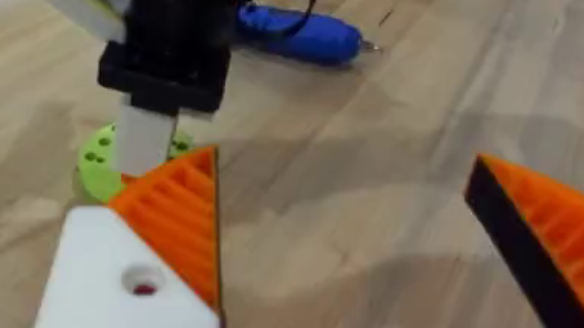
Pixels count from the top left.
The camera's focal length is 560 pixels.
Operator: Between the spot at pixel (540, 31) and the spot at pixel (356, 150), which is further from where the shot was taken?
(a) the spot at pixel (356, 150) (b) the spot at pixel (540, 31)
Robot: (b) the spot at pixel (540, 31)
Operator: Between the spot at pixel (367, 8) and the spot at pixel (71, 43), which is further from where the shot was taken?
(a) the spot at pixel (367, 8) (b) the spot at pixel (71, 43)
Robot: (a) the spot at pixel (367, 8)
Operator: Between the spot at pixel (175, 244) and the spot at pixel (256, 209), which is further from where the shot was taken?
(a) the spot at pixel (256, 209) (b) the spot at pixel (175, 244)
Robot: (a) the spot at pixel (256, 209)
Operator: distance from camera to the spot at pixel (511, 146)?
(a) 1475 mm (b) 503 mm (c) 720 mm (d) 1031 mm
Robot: (b) 503 mm
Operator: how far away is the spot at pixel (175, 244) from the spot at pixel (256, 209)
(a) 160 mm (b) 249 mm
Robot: (b) 249 mm
